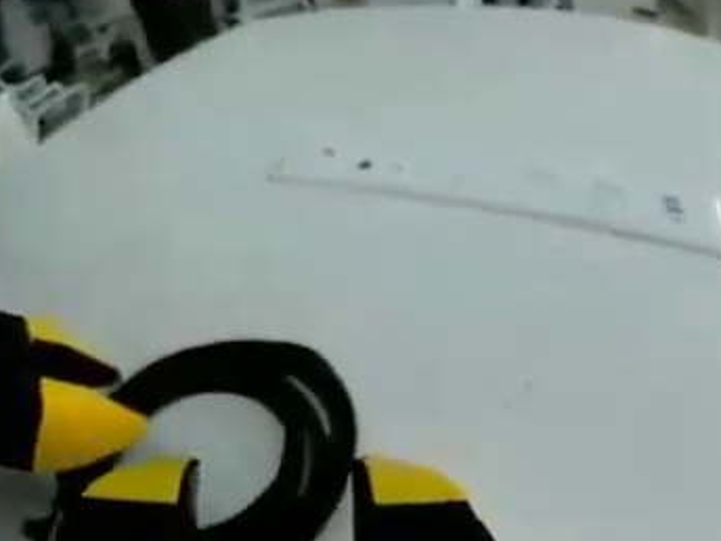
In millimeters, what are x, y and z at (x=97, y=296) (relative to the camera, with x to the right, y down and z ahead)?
(-146, 15, 217)

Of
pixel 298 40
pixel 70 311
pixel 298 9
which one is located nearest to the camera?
pixel 70 311

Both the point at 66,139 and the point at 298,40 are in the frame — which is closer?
the point at 66,139

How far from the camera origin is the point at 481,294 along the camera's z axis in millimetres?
187

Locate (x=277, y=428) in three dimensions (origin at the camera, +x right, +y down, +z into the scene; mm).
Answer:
(-28, 57, 150)

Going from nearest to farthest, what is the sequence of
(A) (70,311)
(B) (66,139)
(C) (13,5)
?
(A) (70,311) < (B) (66,139) < (C) (13,5)

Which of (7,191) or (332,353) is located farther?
(7,191)

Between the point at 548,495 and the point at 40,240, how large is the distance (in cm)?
35.7

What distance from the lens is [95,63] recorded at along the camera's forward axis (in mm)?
3377

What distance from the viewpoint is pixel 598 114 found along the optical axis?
0.301 metres

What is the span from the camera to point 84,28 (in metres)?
3.200

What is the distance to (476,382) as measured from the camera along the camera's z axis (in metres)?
0.155

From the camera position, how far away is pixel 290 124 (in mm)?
347

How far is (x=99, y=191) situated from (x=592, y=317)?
1.173 feet

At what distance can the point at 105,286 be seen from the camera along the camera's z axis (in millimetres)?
223

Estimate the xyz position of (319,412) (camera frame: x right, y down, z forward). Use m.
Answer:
(-0.013, 0.049, 0.148)

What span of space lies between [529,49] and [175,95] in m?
0.432

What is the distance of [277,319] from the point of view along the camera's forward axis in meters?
0.190

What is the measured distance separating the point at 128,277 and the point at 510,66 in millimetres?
390

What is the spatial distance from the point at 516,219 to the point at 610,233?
2.06 inches

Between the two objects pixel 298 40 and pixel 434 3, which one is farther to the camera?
pixel 434 3

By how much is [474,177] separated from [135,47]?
418.6cm

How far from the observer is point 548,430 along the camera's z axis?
137 millimetres
